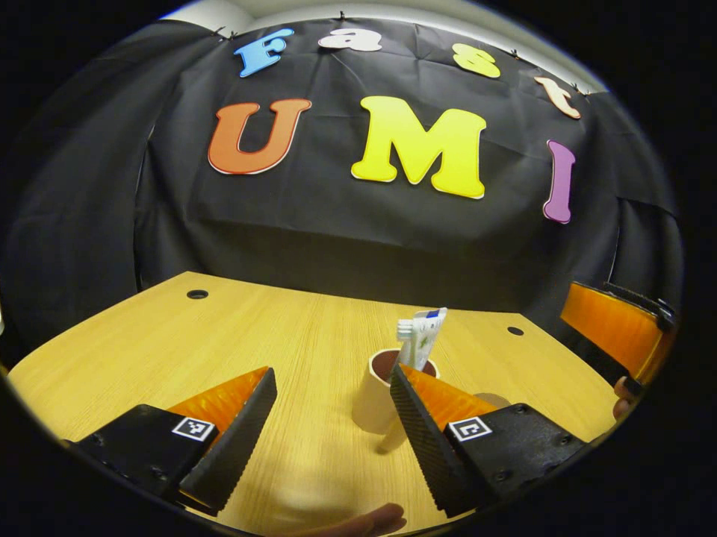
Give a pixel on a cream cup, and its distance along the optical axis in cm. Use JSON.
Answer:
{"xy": [376, 398], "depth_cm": 18.1}

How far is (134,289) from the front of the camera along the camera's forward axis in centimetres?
49.9

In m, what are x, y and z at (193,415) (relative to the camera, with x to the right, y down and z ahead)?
(-0.070, 0.073, 0.066)

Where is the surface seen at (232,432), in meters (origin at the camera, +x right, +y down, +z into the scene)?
(-0.047, 0.073, 0.061)

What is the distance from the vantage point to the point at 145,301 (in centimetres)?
33.3

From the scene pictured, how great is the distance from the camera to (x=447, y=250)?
551 millimetres

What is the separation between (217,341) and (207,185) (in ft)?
1.52

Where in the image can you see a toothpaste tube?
(429, 336)

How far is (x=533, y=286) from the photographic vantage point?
615 millimetres

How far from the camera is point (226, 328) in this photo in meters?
0.33

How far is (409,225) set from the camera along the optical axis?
0.54 m

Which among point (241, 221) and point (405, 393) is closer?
point (405, 393)

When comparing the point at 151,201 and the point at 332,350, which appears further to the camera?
the point at 151,201

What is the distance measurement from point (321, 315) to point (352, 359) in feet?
0.50

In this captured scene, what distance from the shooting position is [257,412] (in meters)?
0.09

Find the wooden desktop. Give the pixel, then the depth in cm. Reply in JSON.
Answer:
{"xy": [176, 350], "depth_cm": 24.1}

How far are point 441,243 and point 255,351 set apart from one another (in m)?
0.47

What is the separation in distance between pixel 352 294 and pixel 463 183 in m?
0.42

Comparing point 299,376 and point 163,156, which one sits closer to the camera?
point 299,376

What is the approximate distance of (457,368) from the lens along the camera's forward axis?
320mm
